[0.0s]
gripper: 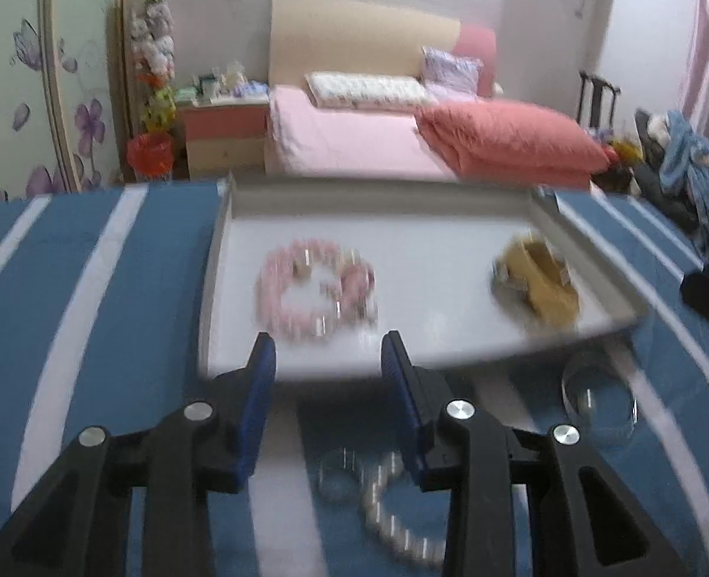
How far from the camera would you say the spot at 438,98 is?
about 1.73 metres
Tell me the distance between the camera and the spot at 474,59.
about 1.91 metres
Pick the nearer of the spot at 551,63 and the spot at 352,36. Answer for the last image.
the spot at 352,36
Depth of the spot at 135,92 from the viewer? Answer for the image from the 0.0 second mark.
about 1.53 metres
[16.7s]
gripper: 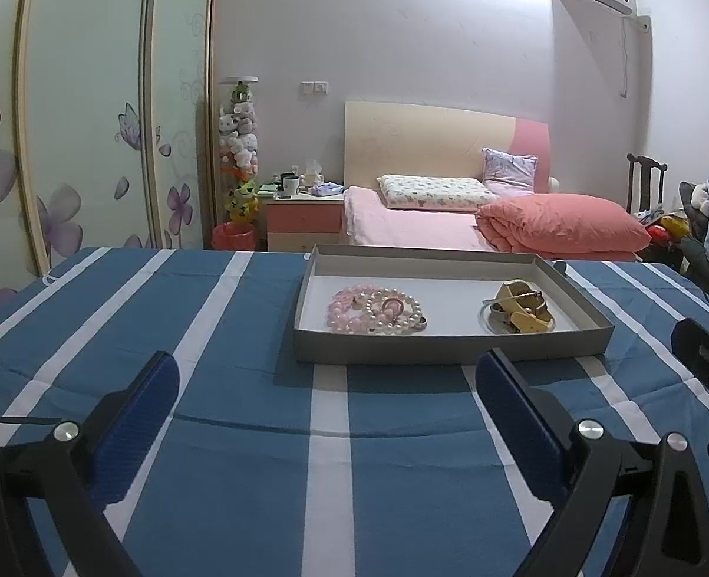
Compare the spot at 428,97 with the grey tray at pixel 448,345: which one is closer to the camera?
the grey tray at pixel 448,345
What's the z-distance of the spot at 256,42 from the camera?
about 1.84 metres
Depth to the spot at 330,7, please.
about 1.77 metres
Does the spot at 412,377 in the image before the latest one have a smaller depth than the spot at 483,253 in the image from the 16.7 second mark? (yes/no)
yes
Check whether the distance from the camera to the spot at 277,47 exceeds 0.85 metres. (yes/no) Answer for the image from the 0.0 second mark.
yes
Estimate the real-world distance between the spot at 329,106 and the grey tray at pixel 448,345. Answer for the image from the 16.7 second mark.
about 2.14 metres
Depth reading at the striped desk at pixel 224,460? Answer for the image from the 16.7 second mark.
about 0.21 metres
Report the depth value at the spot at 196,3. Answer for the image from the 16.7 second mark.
about 1.46 metres
